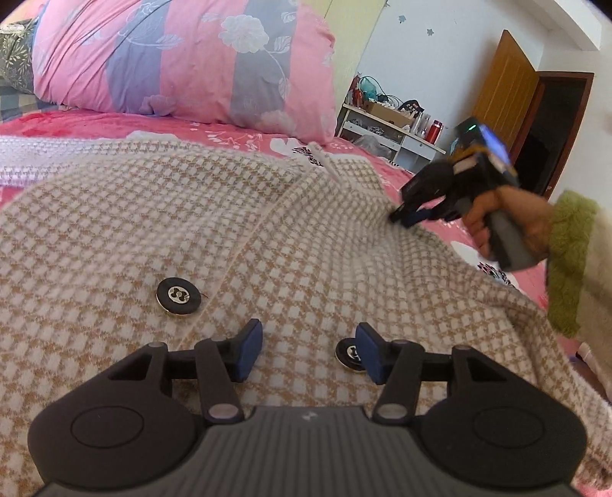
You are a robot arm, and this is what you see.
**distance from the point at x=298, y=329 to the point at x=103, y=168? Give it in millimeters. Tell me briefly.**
The distance of the point at x=298, y=329 from the point at x=103, y=168 is about 247 mm.

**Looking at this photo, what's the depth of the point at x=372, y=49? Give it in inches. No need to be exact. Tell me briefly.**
The camera is separated from the point at x=372, y=49 by 72 in.

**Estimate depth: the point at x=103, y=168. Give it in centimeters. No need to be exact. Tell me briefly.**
The z-distance from the camera to the point at x=103, y=168 is 22 cm.

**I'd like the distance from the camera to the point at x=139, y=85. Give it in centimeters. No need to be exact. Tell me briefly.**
In this image, the depth of the point at x=139, y=85 is roughly 46 cm.

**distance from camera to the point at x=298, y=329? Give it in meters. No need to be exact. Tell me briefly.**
From the viewpoint of this photo, the point at x=298, y=329 is 0.17 m away.

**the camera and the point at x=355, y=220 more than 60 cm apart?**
Nope.

